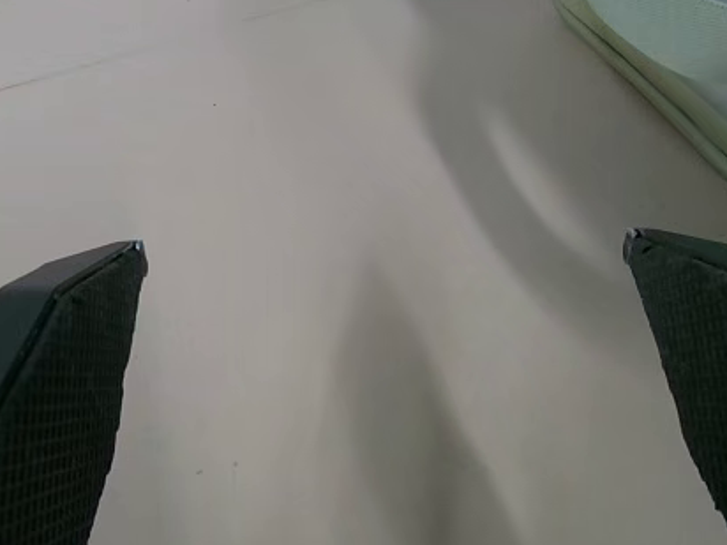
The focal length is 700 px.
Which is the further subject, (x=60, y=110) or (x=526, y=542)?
(x=60, y=110)

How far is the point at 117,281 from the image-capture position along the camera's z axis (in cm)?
8.9

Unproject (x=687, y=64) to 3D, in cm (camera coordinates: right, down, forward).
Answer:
(7.3, -4.7, 15.8)

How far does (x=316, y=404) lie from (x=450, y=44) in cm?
17.1

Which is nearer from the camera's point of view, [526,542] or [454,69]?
[526,542]

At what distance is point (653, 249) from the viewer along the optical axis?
9.8 centimetres

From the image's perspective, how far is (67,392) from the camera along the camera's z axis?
0.237 feet

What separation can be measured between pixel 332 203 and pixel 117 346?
12.5 cm

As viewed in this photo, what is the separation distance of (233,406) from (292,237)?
57mm

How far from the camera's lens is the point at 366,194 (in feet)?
0.69

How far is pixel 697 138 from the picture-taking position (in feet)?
0.71

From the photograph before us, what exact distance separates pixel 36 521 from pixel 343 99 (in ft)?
0.67

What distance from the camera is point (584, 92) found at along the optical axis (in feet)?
0.80

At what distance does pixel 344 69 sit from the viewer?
0.26 meters

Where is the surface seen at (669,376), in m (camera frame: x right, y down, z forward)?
(0.040, 0.014, 0.096)

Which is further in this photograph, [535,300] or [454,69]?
[454,69]

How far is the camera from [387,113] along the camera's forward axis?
24.1 centimetres

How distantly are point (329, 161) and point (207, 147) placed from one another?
1.68 inches

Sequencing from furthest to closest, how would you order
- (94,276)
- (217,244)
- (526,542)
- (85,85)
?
(85,85) > (217,244) > (526,542) > (94,276)

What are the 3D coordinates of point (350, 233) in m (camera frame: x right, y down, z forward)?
(-0.004, -0.011, 0.198)

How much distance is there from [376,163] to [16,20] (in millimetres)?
205

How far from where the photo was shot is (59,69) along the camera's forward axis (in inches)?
10.80

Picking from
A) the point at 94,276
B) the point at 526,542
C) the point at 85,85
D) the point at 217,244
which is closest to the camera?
the point at 94,276
